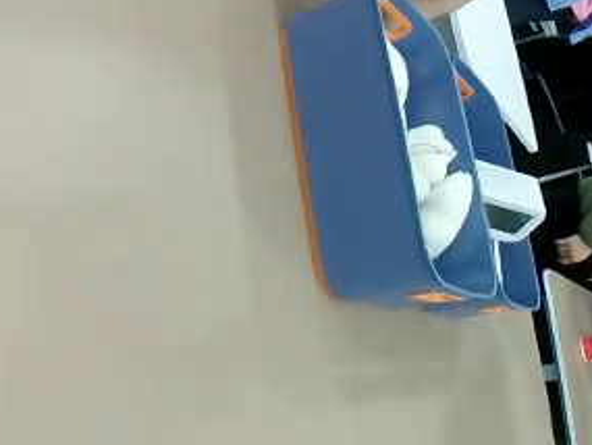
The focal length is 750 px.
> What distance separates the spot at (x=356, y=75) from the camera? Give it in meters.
0.602 m
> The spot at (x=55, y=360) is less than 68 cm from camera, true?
Yes
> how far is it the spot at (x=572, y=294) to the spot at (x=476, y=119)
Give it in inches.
65.1 in
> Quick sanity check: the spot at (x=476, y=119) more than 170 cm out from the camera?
No
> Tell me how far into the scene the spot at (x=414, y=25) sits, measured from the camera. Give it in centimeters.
70.6 cm
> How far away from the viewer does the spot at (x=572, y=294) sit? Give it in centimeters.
233.5 cm
